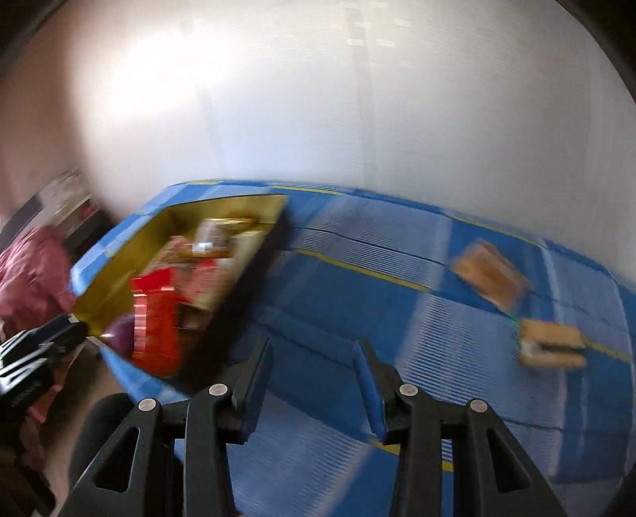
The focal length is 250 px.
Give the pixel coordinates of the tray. 115,278
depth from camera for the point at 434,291 Approx. 22.7 centimetres
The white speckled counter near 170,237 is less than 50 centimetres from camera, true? I don't see the white speckled counter anywhere in the frame.
